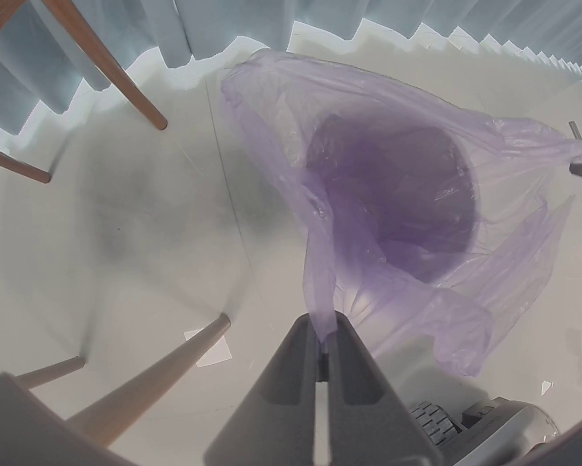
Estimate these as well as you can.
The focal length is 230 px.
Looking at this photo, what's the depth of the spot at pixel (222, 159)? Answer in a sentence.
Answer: Relative to the camera, the spot at pixel (222, 159) sits at a depth of 439mm.
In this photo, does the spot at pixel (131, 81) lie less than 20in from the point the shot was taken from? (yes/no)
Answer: Yes
